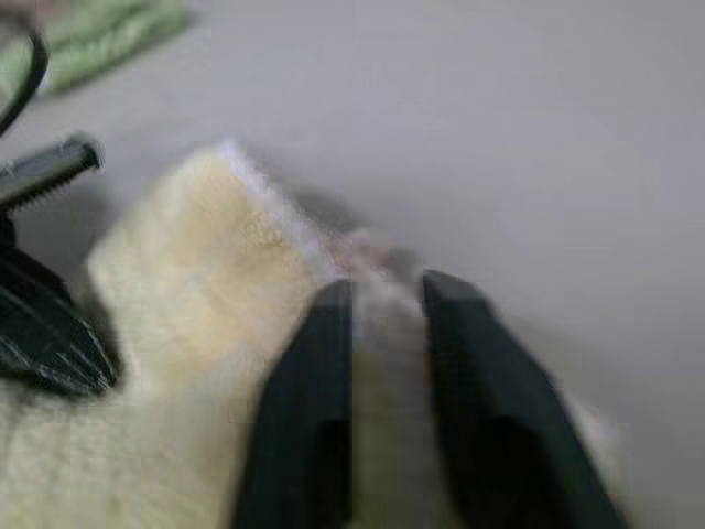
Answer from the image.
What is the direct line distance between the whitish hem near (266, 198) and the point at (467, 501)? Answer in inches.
3.5 inches
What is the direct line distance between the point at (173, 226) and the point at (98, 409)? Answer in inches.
2.2 inches
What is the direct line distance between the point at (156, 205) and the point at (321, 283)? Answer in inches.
3.2 inches
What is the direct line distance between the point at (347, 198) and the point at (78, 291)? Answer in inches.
3.9 inches
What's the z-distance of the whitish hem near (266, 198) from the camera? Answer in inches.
4.8 inches
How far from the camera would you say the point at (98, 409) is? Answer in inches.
4.3 inches
